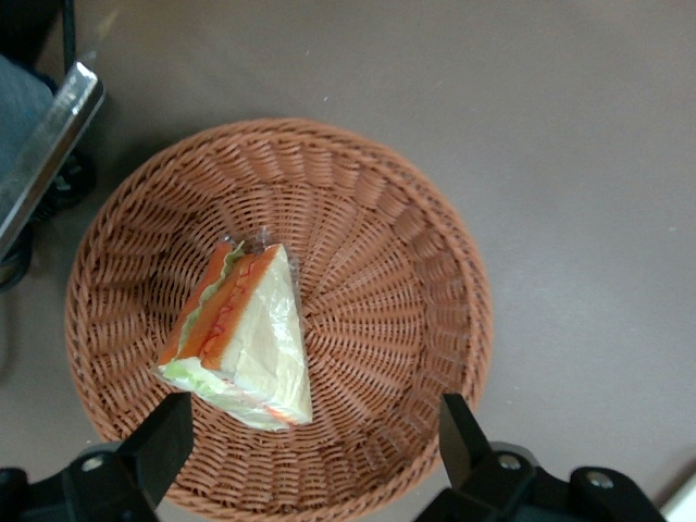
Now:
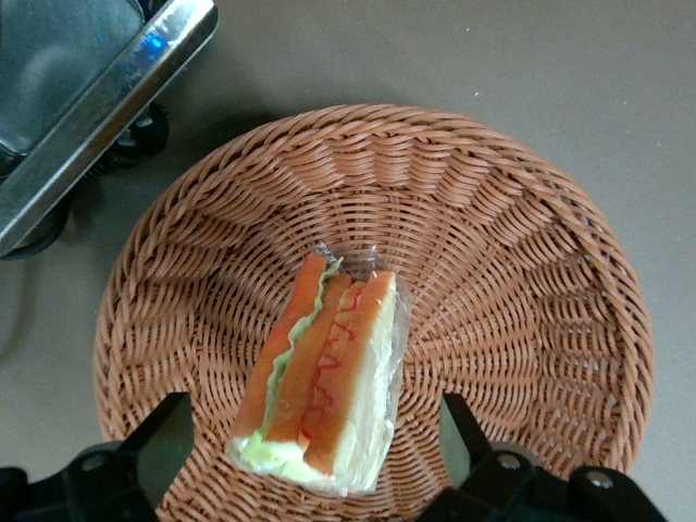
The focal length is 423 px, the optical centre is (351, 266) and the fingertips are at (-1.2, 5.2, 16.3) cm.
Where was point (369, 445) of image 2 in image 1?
[274, 368]
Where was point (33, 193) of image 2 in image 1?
out of view
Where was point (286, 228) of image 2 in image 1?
[200, 229]
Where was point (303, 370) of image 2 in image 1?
[209, 318]
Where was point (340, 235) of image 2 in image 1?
[242, 225]
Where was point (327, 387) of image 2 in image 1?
[222, 323]
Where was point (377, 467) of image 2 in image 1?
[294, 391]
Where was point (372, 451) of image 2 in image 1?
[280, 375]
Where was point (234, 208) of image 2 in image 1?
[153, 220]
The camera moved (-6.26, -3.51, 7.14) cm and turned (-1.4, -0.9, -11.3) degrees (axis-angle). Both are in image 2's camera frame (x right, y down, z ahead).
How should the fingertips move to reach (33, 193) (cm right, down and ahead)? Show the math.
Match in image 1: out of view, so can't triangulate
Depth ≈ 18.0 cm
Right of the camera ≈ -13.7 cm
Down from the camera ≈ -3.2 cm
From the fingertips = (right, down, depth) − fingertips = (-13.7, -3.2, 18.0) − (-1.2, 5.2, 16.3) = (-12.5, -8.4, 1.7) cm
Would the fingertips close on that exact spot? no
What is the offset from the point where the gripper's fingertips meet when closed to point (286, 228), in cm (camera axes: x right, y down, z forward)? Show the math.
Match in image 1: (200, 229)
Lens distortion: small
Without the rotation = (200, 229) rotated by (1.4, 0.9, 11.3) degrees = (218, 191)
Parallax in x = 218 − 286 = -68 px
Pixels from centre = 218 − 351 = -133 px
Depth = (focal length × move right − pixels from centre × move ahead) / parallax = (423 × (-6.26) − (-133) × 7.14) / (-68) = (-2647.98 − (-949.62)) / (-68) = -1698.36 / (-68) = 25.0 cm
Right of the camera = (x − centre x) × depth / focal length = (286 − 351) × 25.0 / 423 = -3.8 cm
Down from the camera = (y − centre y) × depth / focal length = (228 − 266) × 25.0 / 423 = -2.2 cm
From the fingertips = (right, down, depth) − fingertips = (-3.8, -2.2, 25.0) − (-1.2, 5.2, 16.3) = (-2.6, -7.4, 8.7) cm
Would the fingertips close on that exact spot? no
